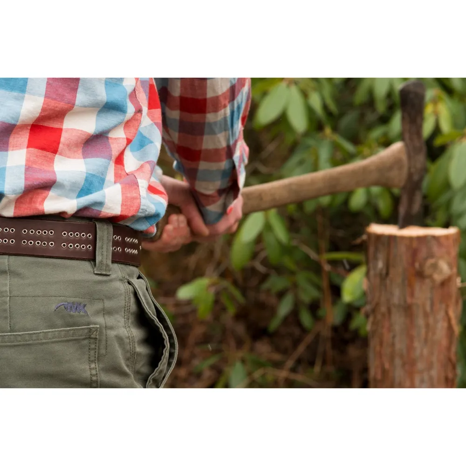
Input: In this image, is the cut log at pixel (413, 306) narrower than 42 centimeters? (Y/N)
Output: Y
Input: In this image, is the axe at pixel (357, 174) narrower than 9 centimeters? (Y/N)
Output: N
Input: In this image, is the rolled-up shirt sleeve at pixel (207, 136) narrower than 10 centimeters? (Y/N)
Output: N
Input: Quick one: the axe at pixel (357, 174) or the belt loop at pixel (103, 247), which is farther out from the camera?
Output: axe
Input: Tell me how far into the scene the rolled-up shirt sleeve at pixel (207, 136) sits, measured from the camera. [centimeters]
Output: 141.6
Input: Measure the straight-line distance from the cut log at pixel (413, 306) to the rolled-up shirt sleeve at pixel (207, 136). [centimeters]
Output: 67.5
